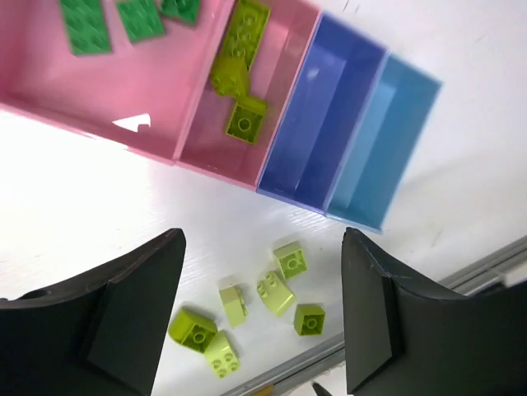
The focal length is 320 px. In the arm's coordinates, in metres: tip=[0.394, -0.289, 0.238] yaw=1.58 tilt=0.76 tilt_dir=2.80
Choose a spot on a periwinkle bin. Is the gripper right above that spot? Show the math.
Periwinkle bin: at (321, 124)
Spot straight below the gripper: (197, 183)
Gap right in the image: about 0.140 m
Gap up in the image: about 0.065 m
Image right, in the arm's axes = (cos(yaw), sin(yaw)) = (cos(1.58), sin(1.58)) = (-0.009, 1.000)
Image up, in the arm's axes = (-sin(yaw), cos(yaw)) = (-1.000, -0.009)
Move = gap right * image right + gap up * image up = 0.140 * (-0.009, 1.000) + 0.065 * (-1.000, -0.009) = (-0.066, 0.139) m
Target = tip + move = (0.394, -0.289) + (-0.066, 0.139) = (0.328, -0.150) m
Length of the move = sqrt((-0.066)^2 + 0.139^2) = 0.154 m
Lined up (within 0.02 m)? 0.154 >= 0.02, so no
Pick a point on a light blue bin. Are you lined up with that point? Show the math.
Light blue bin: at (383, 144)
Spot straight below the gripper: (197, 183)
Gap right in the image: about 0.212 m
Gap up in the image: about 0.041 m
Image right, in the arm's axes = (cos(yaw), sin(yaw)) = (cos(1.58), sin(1.58)) = (-0.009, 1.000)
Image up, in the arm's axes = (-sin(yaw), cos(yaw)) = (-1.000, -0.009)
Move = gap right * image right + gap up * image up = 0.212 * (-0.009, 1.000) + 0.041 * (-1.000, -0.009) = (-0.043, 0.212) m
Target = tip + move = (0.394, -0.289) + (-0.043, 0.212) = (0.351, -0.077) m
Length of the move = sqrt((-0.043)^2 + 0.212^2) = 0.216 m
Lined up (within 0.02 m)? 0.216 >= 0.02, so no
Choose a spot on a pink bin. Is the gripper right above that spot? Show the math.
Pink bin: at (123, 91)
Spot straight below the gripper: (197, 183)
Gap right in the image: about -0.067 m
Gap up in the image: about 0.092 m
Image right, in the arm's axes = (cos(yaw), sin(yaw)) = (cos(1.58), sin(1.58)) = (-0.009, 1.000)
Image up, in the arm's axes = (-sin(yaw), cos(yaw)) = (-1.000, -0.009)
Move = gap right * image right + gap up * image up = -0.067 * (-0.009, 1.000) + 0.092 * (-1.000, -0.009) = (-0.091, -0.068) m
Target = tip + move = (0.394, -0.289) + (-0.091, -0.068) = (0.303, -0.357) m
Length of the move = sqrt((-0.091)^2 + (-0.068)^2) = 0.114 m
Lined up (within 0.02 m)? 0.114 >= 0.02, so no
